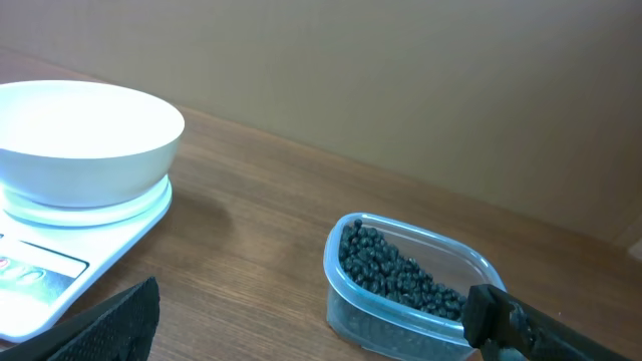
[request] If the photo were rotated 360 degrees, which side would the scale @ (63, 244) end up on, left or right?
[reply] left
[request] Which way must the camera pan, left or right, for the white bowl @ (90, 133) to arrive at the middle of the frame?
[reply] left
